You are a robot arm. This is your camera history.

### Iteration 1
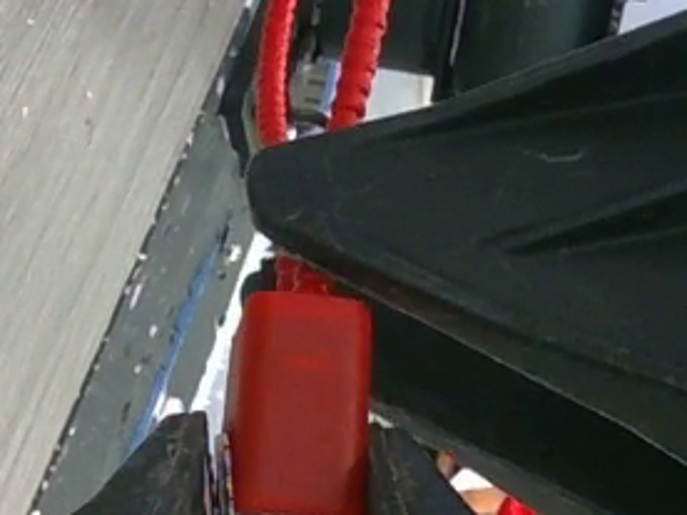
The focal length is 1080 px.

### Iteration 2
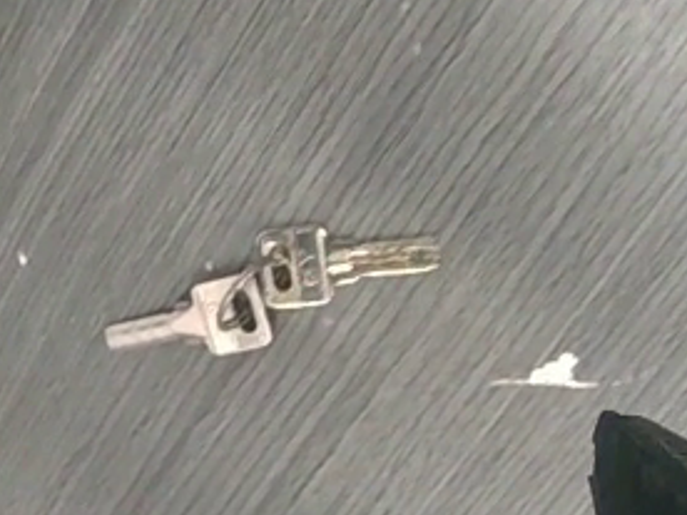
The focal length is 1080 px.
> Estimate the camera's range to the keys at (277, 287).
approx. 24.6cm
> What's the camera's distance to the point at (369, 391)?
approx. 25.3cm
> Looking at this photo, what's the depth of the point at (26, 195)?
approx. 24.9cm
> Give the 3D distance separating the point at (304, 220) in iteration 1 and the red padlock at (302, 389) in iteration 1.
approx. 2.4cm
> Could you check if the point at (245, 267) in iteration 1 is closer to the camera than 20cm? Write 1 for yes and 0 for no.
0
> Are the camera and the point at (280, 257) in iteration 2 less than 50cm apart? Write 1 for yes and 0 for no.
1
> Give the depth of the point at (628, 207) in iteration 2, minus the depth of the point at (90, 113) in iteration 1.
-9.0cm
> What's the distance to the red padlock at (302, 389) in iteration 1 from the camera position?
approx. 13.6cm
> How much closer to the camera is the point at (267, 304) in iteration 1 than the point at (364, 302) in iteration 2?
10.4cm
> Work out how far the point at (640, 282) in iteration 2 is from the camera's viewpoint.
approx. 23.9cm
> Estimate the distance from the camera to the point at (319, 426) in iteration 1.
approx. 13.4cm
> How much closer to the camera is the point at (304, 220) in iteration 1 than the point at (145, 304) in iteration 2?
10.7cm
